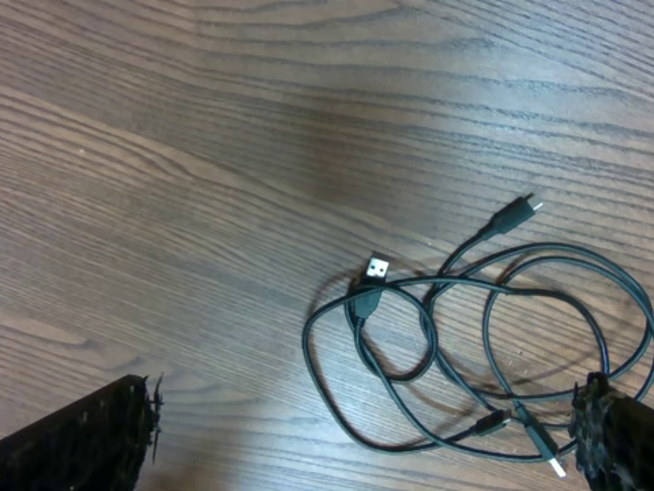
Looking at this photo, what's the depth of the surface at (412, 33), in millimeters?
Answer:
I'd say 244 mm.
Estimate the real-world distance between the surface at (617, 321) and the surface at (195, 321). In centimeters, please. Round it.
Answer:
They're about 29 cm apart.
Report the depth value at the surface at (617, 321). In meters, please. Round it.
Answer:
The camera is 0.27 m from the surface at (617, 321).
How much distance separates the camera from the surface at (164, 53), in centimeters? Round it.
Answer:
Its depth is about 27 cm.
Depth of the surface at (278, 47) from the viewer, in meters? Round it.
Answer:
Looks like 0.26 m.
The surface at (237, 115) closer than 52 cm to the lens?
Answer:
yes
